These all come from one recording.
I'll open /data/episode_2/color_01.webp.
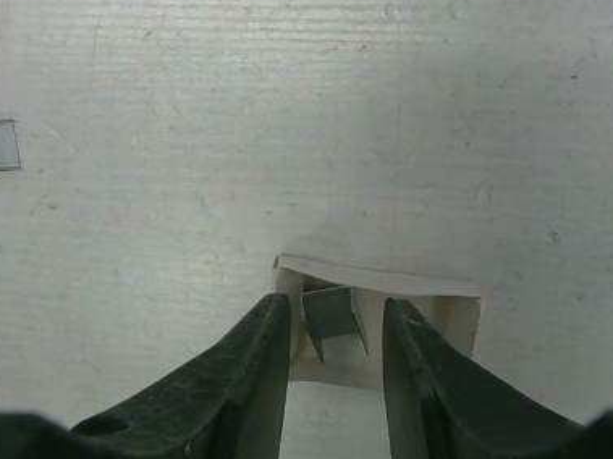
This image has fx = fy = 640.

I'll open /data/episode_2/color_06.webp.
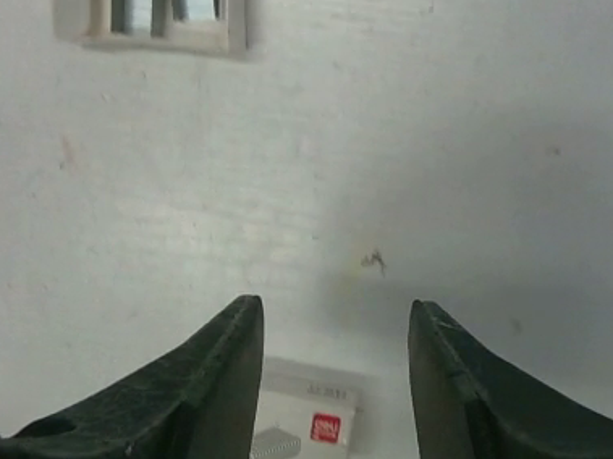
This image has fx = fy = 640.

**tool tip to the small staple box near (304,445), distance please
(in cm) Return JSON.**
{"value_cm": 6.2}

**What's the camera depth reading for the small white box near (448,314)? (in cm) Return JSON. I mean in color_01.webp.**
{"value_cm": 16.8}

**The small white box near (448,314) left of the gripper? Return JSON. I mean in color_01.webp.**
{"value": false}

